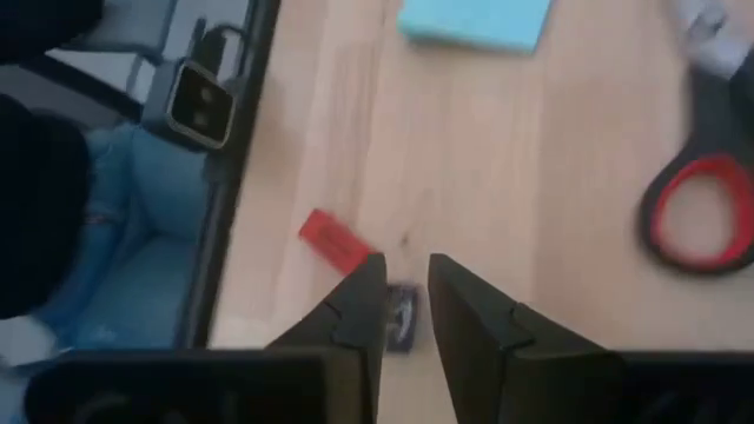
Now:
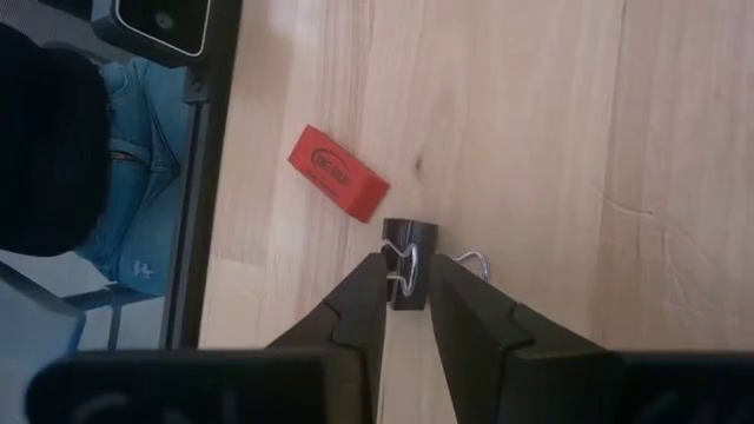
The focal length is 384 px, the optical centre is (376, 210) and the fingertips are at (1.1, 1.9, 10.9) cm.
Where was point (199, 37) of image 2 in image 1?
[223, 132]
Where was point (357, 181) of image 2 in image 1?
[355, 252]
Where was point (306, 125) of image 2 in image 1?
[314, 208]
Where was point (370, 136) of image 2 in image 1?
[366, 218]
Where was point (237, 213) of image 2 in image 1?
[246, 276]
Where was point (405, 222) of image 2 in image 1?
[397, 285]
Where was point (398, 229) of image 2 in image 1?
[392, 294]
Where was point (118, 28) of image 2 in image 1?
[166, 125]
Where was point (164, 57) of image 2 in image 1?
[194, 146]
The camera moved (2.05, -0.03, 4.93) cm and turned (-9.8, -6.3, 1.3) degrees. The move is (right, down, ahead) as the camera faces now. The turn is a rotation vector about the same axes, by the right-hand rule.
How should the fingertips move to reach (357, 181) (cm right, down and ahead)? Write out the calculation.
Match in image 1: (355, 252)
Lens distortion: small
Without the rotation = (355, 252) rotated by (9.8, 6.3, -1.3) degrees = (398, 186)
Disparity in x = 398 − 357 = 41 px
Pixels from centre = 398 − 376 = 22 px
Depth = (focal length × move right − pixels from centre × move ahead) ÷ disparity = (384 × 2.05 − 22 × 4.93) ÷ 41 = (787.2 − 108.46) ÷ 41 = 678.74 ÷ 41 = 16.6 cm
Right of the camera = (x − centre x) × depth ÷ focal length = (357 − 376) × 16.6 ÷ 384 = -0.8 cm
Down from the camera = (y − centre y) × depth ÷ focal length = (181 − 210) × 16.6 ÷ 384 = -1.3 cm
From the fingertips = (right, down, depth) − fingertips = (-0.8, -1.3, 16.6) − (1.1, 1.9, 10.9) = (-1.9, -3.2, 5.7) cm
Between the fingers? no
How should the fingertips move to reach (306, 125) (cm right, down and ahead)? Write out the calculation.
Match in image 1: (314, 208)
Lens distortion: small
Without the rotation = (314, 208) rotated by (9.8, 6.3, -1.3) degrees = (355, 143)
Disparity in x = 355 − 306 = 49 px
Pixels from centre = 355 − 376 = -21 px
Depth = (focal length × move right − pixels from centre × move ahead) ÷ disparity = (384 × 2.05 − (-21) × 4.93) ÷ 49 = (787.2 − (-103.53)) ÷ 49 = 890.73 ÷ 49 = 18.2 cm
Right of the camera = (x − centre x) × depth ÷ focal length = (306 − 376) × 18.2 ÷ 384 = -3.3 cm
Down from the camera = (y − centre y) × depth ÷ focal length = (125 − 210) × 18.2 ÷ 384 = -4.0 cm
From the fingertips = (right, down, depth) − fingertips = (-3.3, -4.0, 18.2) − (1.1, 1.9, 10.9) = (-4.4, -5.9, 7.3) cm
Between the fingers? no
